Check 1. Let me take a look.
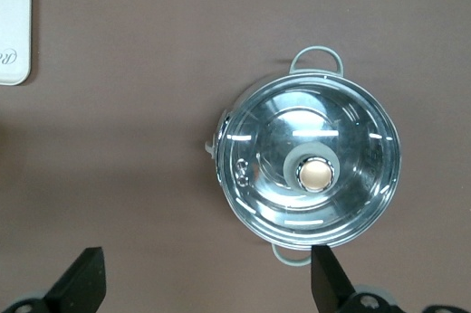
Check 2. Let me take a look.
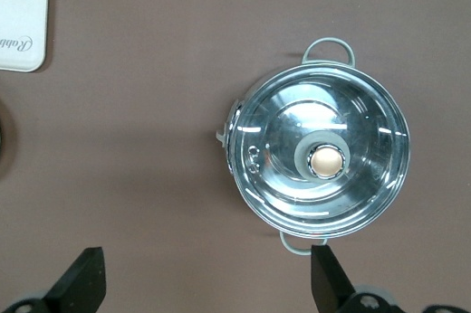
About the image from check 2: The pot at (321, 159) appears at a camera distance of 42.1 centimeters.
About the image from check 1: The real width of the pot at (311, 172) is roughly 23.9 centimeters.
